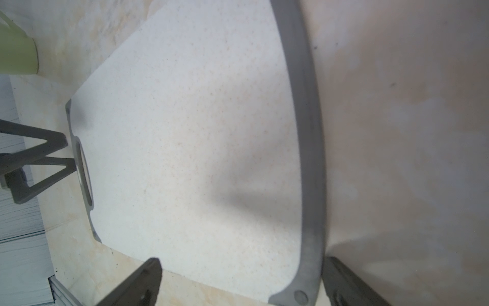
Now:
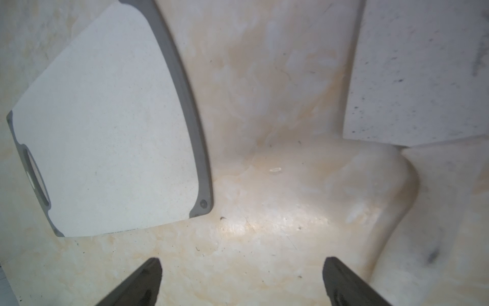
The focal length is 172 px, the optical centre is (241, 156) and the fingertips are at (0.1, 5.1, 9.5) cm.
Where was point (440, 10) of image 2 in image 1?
out of view
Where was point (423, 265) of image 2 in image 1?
out of view
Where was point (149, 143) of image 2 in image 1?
[224, 178]
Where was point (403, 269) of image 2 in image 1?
out of view
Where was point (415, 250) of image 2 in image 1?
out of view
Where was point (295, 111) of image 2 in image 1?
out of view
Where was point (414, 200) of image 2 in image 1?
out of view
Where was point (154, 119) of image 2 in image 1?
[241, 149]
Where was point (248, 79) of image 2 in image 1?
out of view
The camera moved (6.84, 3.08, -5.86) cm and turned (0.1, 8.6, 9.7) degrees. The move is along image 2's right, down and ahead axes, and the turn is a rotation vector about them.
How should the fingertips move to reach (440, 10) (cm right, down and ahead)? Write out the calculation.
Match in image 1: out of view, so can't triangulate
Depth by eye ≈ 8.8 cm
Right of the camera ≈ 10.2 cm
Down from the camera ≈ -7.0 cm
Offset = (right, down, depth) - fingertips = (10.2, -7.0, 8.8) - (0.1, 5.1, 9.5) = (10.1, -12.1, -0.7) cm
Between the fingers? no
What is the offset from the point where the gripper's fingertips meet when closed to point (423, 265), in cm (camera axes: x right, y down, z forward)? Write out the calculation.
Match in image 1: out of view, so can't triangulate
Depth by eye ≈ 10.4 cm
Right of the camera ≈ 11.1 cm
Down from the camera ≈ 6.1 cm
Offset = (right, down, depth) - fingertips = (11.1, 6.1, 10.4) - (0.1, 5.1, 9.5) = (11.0, 1.0, 0.9) cm
Between the fingers? no
